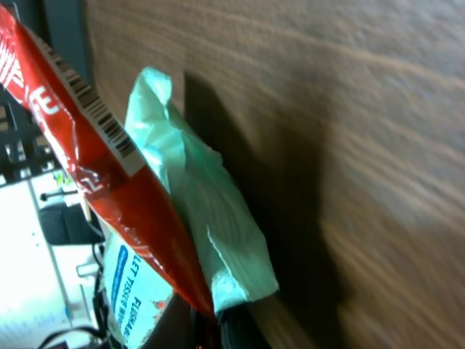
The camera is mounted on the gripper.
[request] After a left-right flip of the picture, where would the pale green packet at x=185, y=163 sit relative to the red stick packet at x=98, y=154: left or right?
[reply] left
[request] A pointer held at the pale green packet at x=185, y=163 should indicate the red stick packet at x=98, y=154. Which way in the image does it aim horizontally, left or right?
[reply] left
